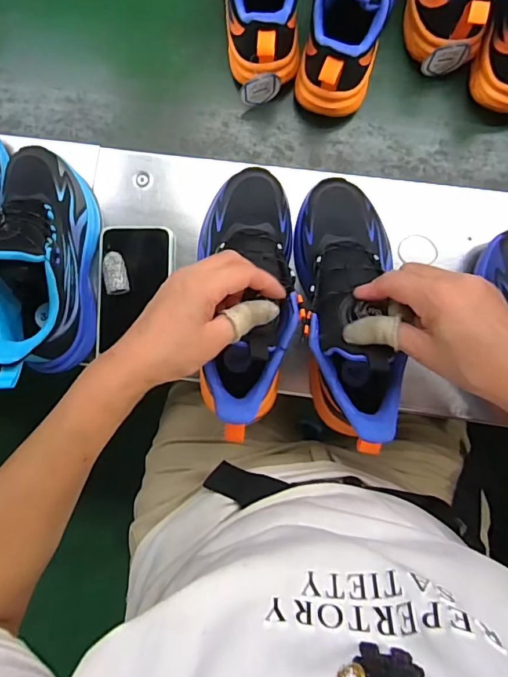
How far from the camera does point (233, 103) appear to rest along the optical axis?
507 millimetres

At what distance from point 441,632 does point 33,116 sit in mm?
584

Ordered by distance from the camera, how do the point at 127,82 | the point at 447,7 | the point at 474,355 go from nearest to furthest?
the point at 474,355 < the point at 447,7 < the point at 127,82

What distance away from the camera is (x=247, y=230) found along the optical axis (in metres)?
0.422

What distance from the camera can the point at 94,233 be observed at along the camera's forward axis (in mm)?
471

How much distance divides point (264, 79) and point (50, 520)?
448mm

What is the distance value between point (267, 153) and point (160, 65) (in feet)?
0.565

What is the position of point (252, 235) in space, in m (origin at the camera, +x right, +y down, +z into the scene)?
(-0.002, -0.097, 0.418)

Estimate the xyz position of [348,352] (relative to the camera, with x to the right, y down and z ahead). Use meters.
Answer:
(0.071, 0.007, 0.369)

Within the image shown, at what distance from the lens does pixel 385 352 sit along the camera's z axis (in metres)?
0.361

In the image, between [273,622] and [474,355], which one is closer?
[273,622]

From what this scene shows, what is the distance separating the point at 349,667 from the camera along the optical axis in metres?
0.221

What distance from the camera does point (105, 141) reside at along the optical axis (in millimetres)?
497

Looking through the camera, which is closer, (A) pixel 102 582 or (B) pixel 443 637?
(B) pixel 443 637

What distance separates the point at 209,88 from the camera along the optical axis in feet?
1.671

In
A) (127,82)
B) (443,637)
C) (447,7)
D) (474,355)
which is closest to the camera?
(443,637)

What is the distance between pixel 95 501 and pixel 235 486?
0.189 metres

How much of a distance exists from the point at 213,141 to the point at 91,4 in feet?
0.810

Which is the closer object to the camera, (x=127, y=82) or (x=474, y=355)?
(x=474, y=355)

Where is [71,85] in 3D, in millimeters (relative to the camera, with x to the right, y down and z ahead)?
(-217, -303, 506)

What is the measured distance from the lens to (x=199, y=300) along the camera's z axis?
0.318m

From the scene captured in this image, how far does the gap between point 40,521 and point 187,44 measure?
51.5cm

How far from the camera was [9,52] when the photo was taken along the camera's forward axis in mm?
510
